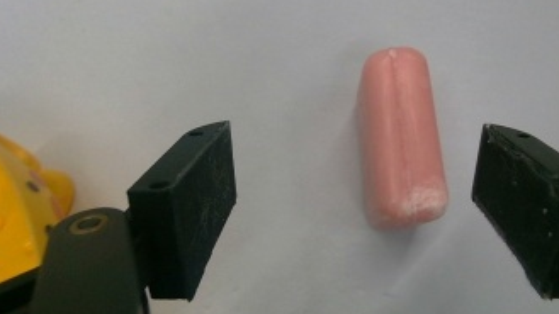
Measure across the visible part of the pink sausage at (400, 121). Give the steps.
Real size ≈ 7.7 cm
Edges: (394, 48), (409, 225)
Size in pixels = √((409 − 394)² + (225 − 48)²) = 178 px
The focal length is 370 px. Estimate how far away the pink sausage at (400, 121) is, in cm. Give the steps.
Distance from the camera = focal length × real size / size in pixels = 370 × 7.7 / 178 = 16.0 cm
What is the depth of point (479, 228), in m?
0.195
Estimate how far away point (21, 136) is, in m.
0.205
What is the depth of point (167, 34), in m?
0.223
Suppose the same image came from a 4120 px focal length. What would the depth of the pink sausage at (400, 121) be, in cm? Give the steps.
Distance from the camera = focal length × real size / size in pixels = 4120 × 7.7 / 178 = 178.2 cm
